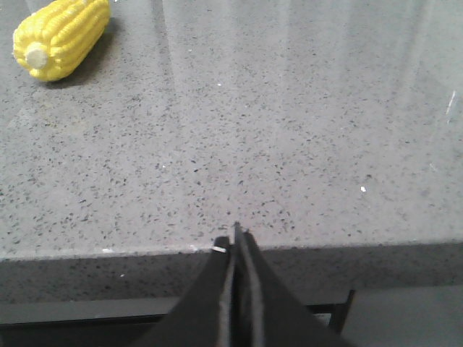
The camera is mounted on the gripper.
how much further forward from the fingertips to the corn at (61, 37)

Roughly 0.194 m.

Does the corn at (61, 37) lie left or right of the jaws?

I'd say left.

